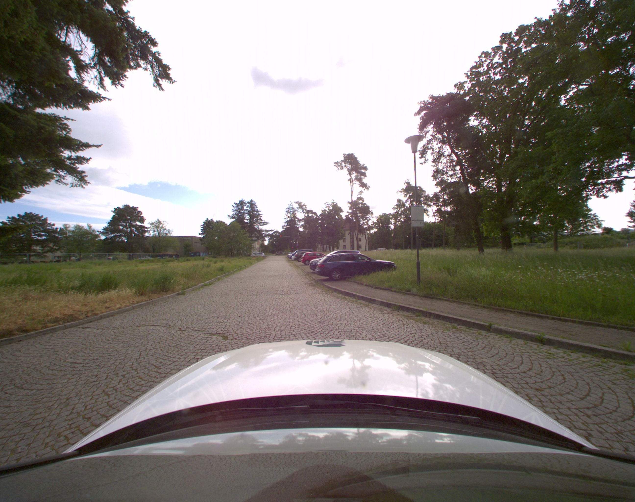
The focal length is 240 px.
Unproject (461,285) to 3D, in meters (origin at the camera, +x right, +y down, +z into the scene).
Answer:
(4.20, 1.06, 7.12)

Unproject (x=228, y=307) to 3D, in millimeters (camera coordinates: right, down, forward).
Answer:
(-2753, 1664, 6998)

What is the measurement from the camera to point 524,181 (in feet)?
56.9

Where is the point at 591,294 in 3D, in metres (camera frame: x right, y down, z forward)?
(5.89, 0.96, 5.19)

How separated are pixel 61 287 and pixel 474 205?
1312 inches

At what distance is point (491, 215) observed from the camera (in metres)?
28.9

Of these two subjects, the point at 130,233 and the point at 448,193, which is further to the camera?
the point at 130,233

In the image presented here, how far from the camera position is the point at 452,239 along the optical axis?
29144mm

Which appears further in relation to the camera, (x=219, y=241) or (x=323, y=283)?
(x=219, y=241)

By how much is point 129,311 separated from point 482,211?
32.9 m

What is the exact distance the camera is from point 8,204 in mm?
6347

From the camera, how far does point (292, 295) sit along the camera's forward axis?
8464 millimetres

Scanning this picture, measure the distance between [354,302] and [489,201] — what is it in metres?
36.5

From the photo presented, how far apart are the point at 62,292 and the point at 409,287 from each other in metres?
13.0

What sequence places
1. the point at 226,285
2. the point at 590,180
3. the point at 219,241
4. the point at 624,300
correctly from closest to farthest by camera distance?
the point at 624,300
the point at 226,285
the point at 590,180
the point at 219,241

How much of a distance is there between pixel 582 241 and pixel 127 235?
128085 mm

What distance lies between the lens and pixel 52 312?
19.4 ft

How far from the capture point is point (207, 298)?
27.8ft

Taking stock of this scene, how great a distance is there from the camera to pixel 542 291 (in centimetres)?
582

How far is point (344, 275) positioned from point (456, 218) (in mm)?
21775

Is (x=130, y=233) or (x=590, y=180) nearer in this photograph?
(x=590, y=180)

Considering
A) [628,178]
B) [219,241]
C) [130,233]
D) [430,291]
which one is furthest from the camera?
[130,233]

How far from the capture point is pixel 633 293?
505 centimetres
